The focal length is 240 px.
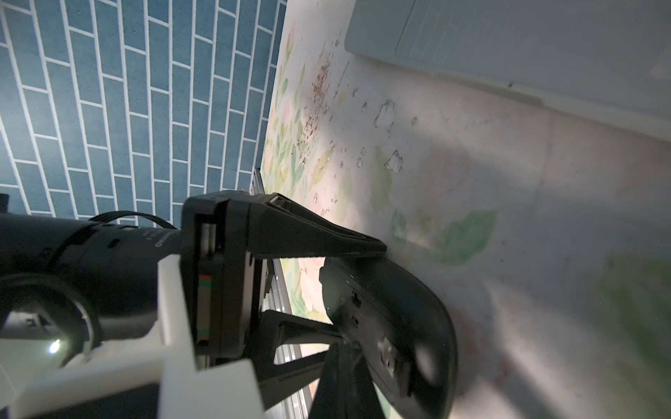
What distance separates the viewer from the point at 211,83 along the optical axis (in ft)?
1.92

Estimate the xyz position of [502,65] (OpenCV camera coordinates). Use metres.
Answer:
(0.066, -0.057, 0.095)

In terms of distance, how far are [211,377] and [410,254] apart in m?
0.11

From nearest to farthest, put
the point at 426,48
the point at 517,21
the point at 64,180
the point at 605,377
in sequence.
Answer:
the point at 605,377 < the point at 517,21 < the point at 426,48 < the point at 64,180

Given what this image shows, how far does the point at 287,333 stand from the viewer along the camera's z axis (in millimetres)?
164

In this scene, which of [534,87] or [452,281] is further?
[452,281]

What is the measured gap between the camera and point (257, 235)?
0.11 metres

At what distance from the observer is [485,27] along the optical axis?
0.330ft

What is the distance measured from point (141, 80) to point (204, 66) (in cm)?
13.9

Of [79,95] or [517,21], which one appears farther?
[79,95]

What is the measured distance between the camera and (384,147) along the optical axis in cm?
16.1

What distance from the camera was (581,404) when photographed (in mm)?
69

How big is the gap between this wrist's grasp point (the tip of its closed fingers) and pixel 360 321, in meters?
0.04

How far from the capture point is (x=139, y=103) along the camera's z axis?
556 mm

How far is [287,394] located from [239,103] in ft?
2.17

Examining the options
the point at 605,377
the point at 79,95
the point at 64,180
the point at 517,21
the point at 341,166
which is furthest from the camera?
the point at 64,180

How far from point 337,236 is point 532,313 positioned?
0.277 feet

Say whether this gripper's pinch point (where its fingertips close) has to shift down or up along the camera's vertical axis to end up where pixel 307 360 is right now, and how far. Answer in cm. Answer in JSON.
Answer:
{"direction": "down", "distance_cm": 2.7}

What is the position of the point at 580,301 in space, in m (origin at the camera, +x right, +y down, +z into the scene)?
(0.073, 0.024, 0.071)

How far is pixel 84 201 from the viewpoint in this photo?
2.020 ft

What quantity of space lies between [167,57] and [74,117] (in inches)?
9.58

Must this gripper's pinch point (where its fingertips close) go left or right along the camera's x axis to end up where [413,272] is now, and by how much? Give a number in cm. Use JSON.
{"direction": "right", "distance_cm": 4.1}

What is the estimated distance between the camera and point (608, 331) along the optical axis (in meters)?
0.07

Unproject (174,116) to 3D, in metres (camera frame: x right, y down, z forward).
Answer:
(-0.413, -0.234, 0.590)

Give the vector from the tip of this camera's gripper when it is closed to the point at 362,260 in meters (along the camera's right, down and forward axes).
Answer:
(0.014, -0.026, 0.048)

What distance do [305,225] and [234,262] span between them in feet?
0.12

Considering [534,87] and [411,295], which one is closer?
[534,87]
